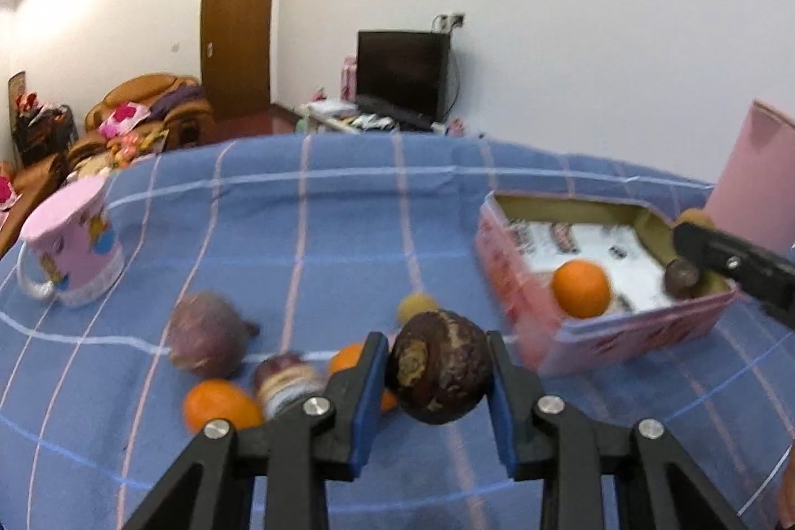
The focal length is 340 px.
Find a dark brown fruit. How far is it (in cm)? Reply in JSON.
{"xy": [438, 371], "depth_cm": 9.3}
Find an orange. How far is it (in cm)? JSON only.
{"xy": [214, 399], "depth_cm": 12.1}
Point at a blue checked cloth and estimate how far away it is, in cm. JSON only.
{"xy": [318, 231], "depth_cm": 27.7}
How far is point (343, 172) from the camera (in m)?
0.294
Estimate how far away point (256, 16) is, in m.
2.838
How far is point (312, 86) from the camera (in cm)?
273.6
